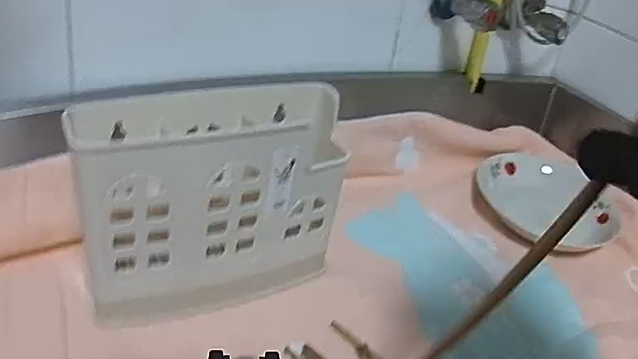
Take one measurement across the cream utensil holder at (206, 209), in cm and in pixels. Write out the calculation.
Actual size ~ 15.8 cm
Edge pixels: (197, 89), (224, 305)
Size in pixels = sqrt((224 - 197)**2 + (305 - 89)**2) = 218 px
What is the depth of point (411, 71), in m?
0.529
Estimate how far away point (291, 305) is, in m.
0.386
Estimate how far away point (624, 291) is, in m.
0.415
